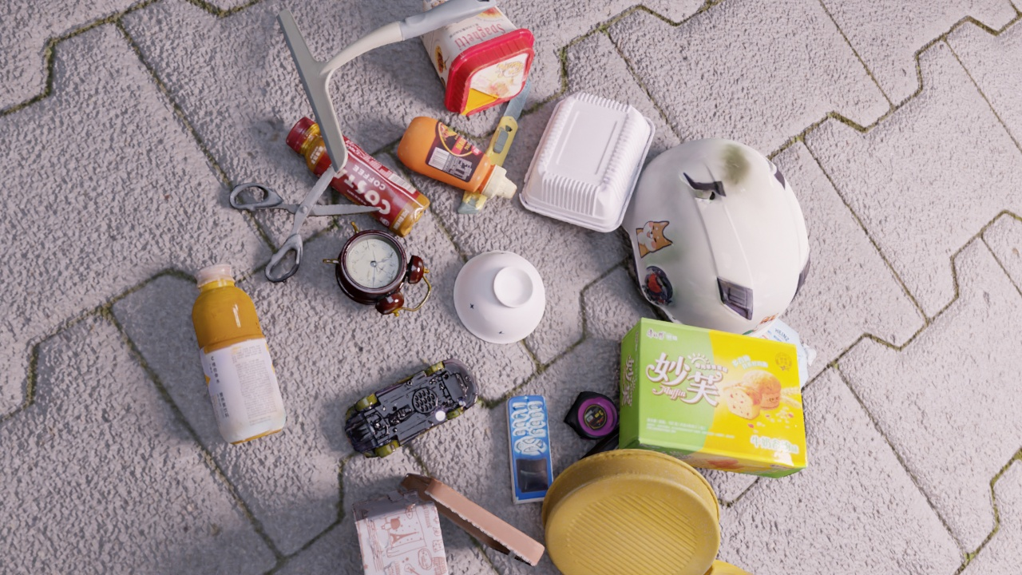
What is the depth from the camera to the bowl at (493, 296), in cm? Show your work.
Edge pixels: (499, 250), (499, 343)
Physical span parallel to the image plane: about 11.2 cm
Apparent span = 343 - 250 = 93 px
Focal length: about 730 px
Distance from the camera = focal length * physical span / apparent span = 730 * 11.2 / 93 = 87.9 cm
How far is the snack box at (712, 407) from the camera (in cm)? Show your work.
Edge pixels: (620, 397), (802, 397)
Physical span parallel to the image plane: about 21.9 cm
Apparent span = 802 - 620 = 182 px
Distance from the camera = focal length * physical span / apparent span = 730 * 21.9 / 182 = 87.8 cm
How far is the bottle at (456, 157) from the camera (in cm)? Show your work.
Edge pixels: (403, 134), (515, 191)
Physical span parallel to the image plane: about 15.3 cm
Apparent span = sqrt((515 - 403)^2 + (191 - 134)^2) = 126 px
Distance from the camera = focal length * physical span / apparent span = 730 * 15.3 / 126 = 88.6 cm
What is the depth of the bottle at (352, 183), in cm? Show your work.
Edge pixels: (292, 128), (419, 220)
Physical span parallel to the image plane: about 18.4 cm
Apparent span = sqrt((419 - 292)^2 + (220 - 128)^2) = 157 px
Distance from the camera = focal length * physical span / apparent span = 730 * 18.4 / 157 = 85.6 cm
